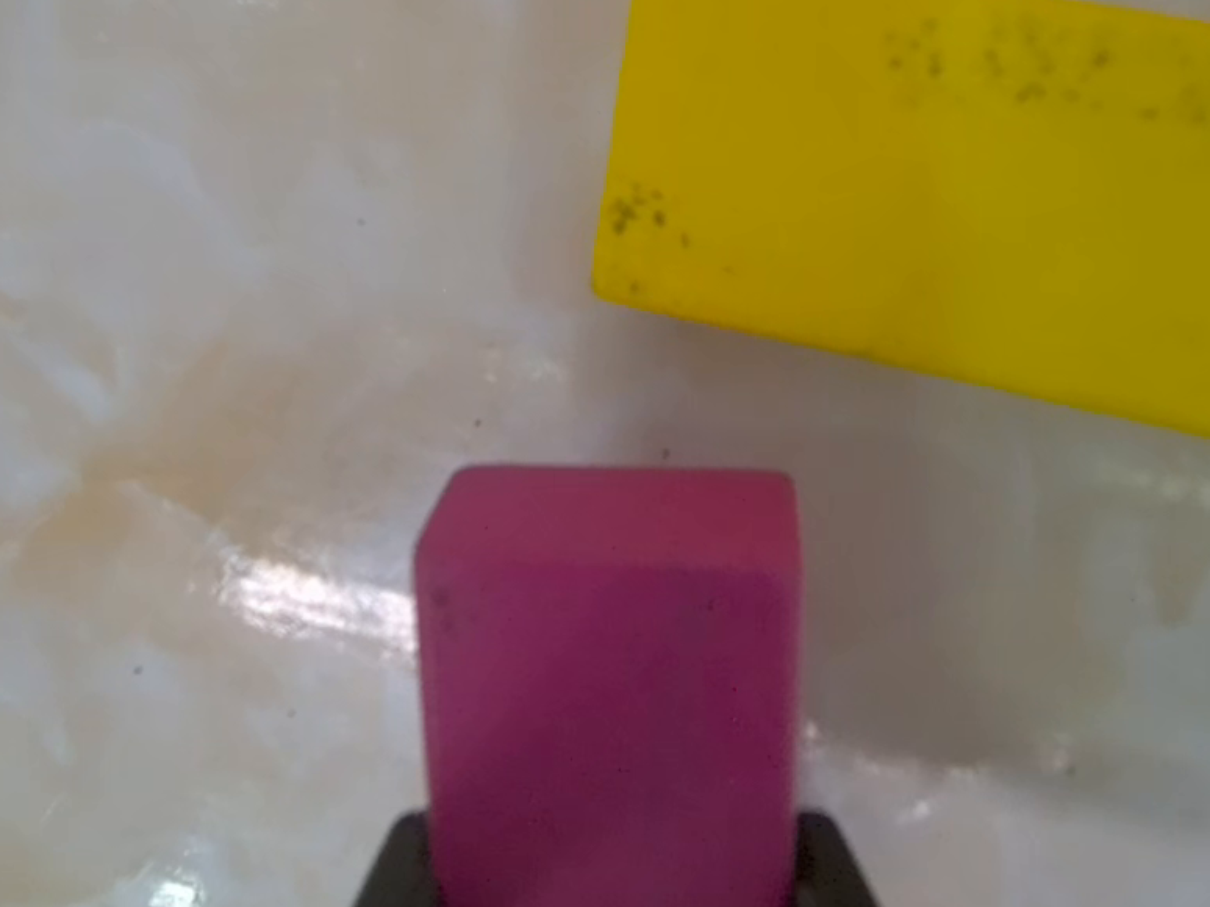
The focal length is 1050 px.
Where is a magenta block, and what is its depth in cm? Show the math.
Location: (610, 587)
Edge pixels: (430, 839), (794, 843)
Size in pixels = sqrt((794 - 430)^2 + (843 - 839)^2) = 364 px
Physical size: about 2.8 cm
Distance from the camera = focal length * physical size / size in pixels = 1050 * 2.8 / 364 = 8.1 cm
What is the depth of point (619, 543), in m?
0.080
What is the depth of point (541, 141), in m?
0.108
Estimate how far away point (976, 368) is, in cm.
8.8
